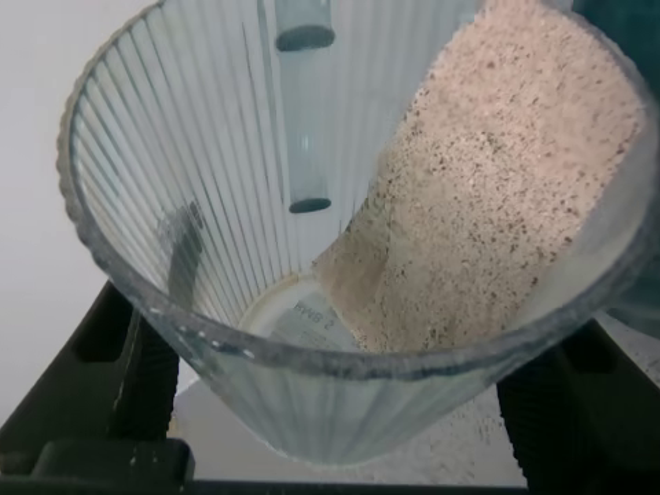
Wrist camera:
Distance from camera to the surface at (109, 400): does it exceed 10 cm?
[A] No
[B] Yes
[A]

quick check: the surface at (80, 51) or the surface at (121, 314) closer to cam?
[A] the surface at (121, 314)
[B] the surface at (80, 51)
[A]

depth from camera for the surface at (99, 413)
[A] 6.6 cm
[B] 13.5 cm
[A]

